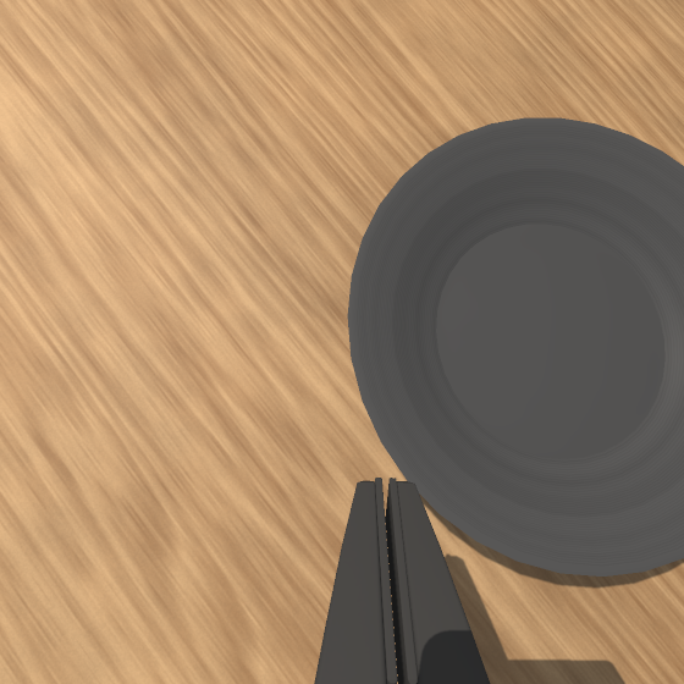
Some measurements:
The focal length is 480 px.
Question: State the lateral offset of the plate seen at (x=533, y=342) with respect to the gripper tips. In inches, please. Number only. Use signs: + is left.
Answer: -2.6

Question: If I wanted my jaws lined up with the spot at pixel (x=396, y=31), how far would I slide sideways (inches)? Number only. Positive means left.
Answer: -0.5

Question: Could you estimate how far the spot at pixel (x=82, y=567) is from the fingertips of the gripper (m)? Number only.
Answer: 0.118

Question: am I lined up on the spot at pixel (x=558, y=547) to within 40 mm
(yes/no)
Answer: No.

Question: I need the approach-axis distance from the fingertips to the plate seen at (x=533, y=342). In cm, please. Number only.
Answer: 8.9

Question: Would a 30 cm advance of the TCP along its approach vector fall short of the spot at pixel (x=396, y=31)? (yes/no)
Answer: No.

